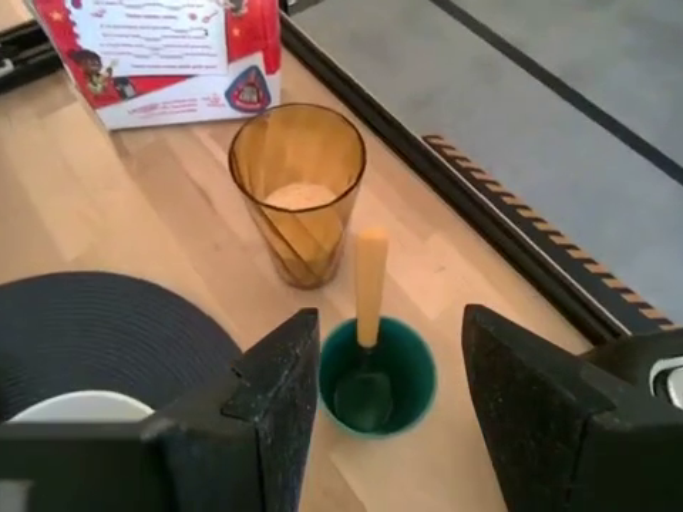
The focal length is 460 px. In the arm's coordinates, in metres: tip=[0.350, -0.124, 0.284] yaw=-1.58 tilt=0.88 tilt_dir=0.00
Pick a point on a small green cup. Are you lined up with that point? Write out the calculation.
Small green cup: pixel (374, 377)
Where the gripper would land if lowered straight down: (359, 460)
Error right in the image ≈ 0.012 m
Error up in the image ≈ 0.059 m
Image right, in the arm's axes = (cos(yaw), sin(yaw)) = (cos(-1.58), sin(-1.58)) = (-0.009, -1.000)
Image up, in the arm's axes = (-sin(yaw), cos(yaw)) = (1.000, -0.009)
Move = error right × image right + error up × image up = 0.012 × (-0.009, -1.000) + 0.059 × (1.000, -0.009) = (0.059, -0.013) m
New position = tip + move = (0.350, -0.124) + (0.059, -0.013) = (0.409, -0.137) m
Distance to move = √(0.059² + (-0.013)²) = 0.060 m
Lined up (within 0.02 m)? 0.060 ≥ 0.02, so no
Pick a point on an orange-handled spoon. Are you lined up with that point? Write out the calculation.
Orange-handled spoon: pixel (370, 307)
Where the gripper would land if lowered straight down: (359, 460)
Error right in the image ≈ 0.005 m
Error up in the image ≈ 0.078 m
Image right, in the arm's axes = (cos(yaw), sin(yaw)) = (cos(-1.58), sin(-1.58)) = (-0.009, -1.000)
Image up, in the arm's axes = (-sin(yaw), cos(yaw)) = (1.000, -0.009)
Move = error right × image right + error up × image up = 0.005 × (-0.009, -1.000) + 0.078 × (1.000, -0.009) = (0.078, -0.006) m
New position = tip + move = (0.350, -0.124) + (0.078, -0.006) = (0.428, -0.130) m
Distance to move = √(0.078² + (-0.006)²) = 0.078 m
Lined up (within 0.02 m)? 0.078 ≥ 0.02, so no
